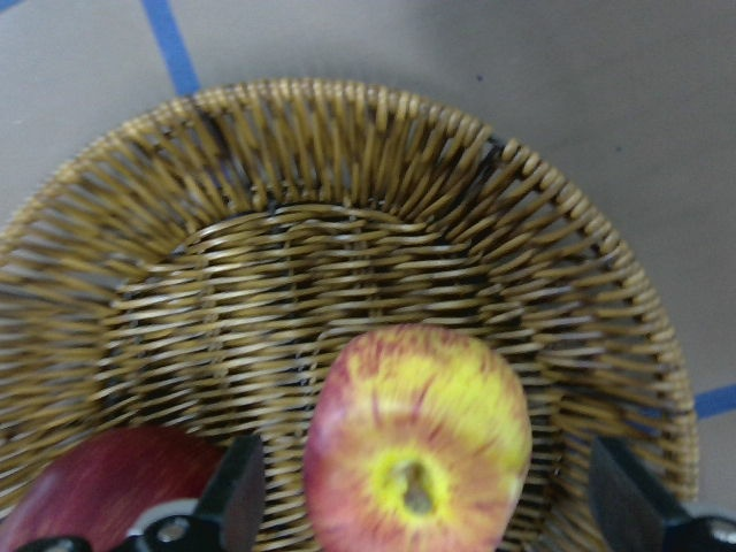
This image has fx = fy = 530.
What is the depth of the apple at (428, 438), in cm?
13.1
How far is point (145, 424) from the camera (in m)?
0.191
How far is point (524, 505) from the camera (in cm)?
18.6
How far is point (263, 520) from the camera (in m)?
0.192
